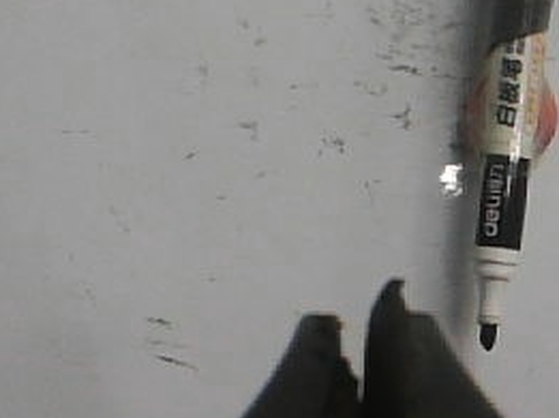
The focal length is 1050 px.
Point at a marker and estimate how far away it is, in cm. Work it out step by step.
Position in the image: (510, 110)
Edges: (471, 123), (554, 126)
Size in the image = √((554 - 471)² + (126 - 123)²) = 83 px
Physical size ≈ 2.6 cm
Depth = focal length · physical size / size in the image = 1050 · 2.6 / 83 = 32.9 cm
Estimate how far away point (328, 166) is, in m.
0.343
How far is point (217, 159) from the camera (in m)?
0.343
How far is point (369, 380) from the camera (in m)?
0.122
